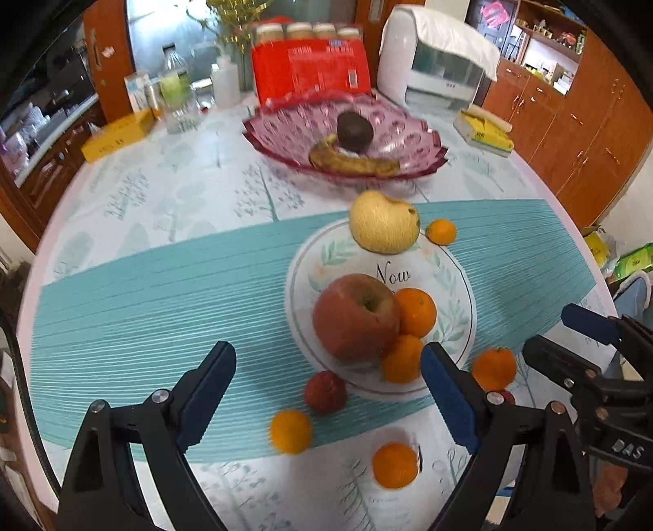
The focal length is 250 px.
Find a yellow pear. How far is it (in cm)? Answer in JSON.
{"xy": [384, 221], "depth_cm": 22.1}
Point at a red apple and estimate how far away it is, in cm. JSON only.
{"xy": [356, 317], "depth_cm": 16.4}
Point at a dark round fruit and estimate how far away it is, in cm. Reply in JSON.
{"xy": [355, 130], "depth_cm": 32.1}
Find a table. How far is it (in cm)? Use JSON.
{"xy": [143, 196], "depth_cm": 28.9}
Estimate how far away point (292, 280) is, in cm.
24.1
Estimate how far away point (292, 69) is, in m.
0.37
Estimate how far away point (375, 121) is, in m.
0.37
